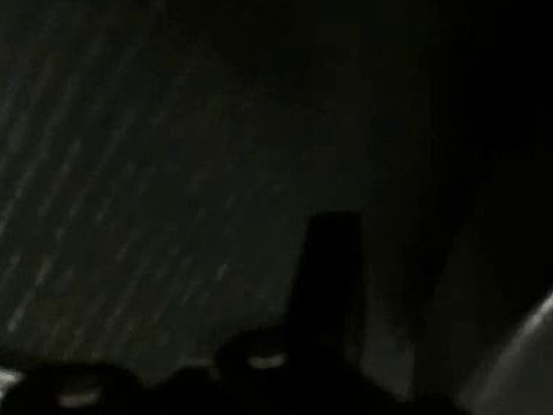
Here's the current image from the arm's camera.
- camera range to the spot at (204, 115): 17.8 cm
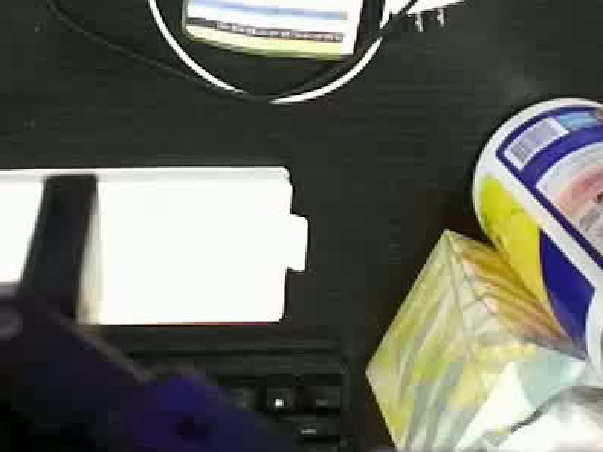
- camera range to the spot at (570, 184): 60.5 cm
